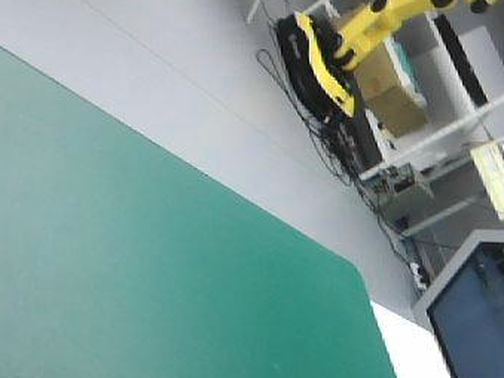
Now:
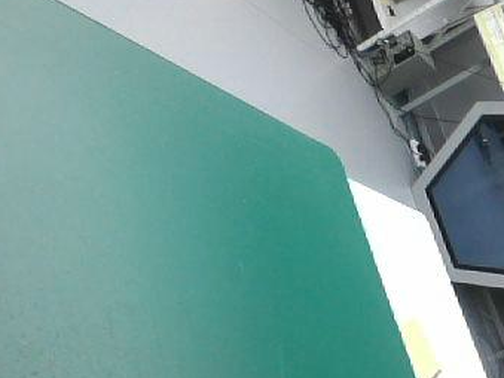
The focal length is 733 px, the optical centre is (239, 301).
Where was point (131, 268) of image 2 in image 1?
[182, 363]
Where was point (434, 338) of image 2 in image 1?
out of view
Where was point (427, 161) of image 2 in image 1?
[427, 283]
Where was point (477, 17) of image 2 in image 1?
[474, 152]
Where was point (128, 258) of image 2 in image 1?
[179, 353]
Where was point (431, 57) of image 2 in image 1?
[430, 187]
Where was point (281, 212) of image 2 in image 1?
[310, 319]
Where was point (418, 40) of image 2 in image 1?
[418, 172]
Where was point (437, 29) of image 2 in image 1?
[436, 162]
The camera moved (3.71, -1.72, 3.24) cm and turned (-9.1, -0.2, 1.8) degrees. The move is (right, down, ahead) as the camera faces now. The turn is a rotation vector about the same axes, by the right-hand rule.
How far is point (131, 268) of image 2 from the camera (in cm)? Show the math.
In image 1: (182, 363)
Lens distortion: small
Corrected for the turn = (182, 363) rotated by (9.1, 0.2, -1.8) degrees = (185, 248)
Parallax in x = 185 - 131 = 54 px
Pixels from centre = 185 - 239 = -54 px
Depth = (focal length * move right - pixels from centre * move ahead) / parallax = (733 * 3.71 - (-54) * 3.24) / 54 = (2719.43 - (-174.96)) / 54 = 2894.39 / 54 = 53.6 cm
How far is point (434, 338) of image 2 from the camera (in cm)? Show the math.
In image 1: out of view, so can't triangulate
Depth by eye ≈ 167.2 cm
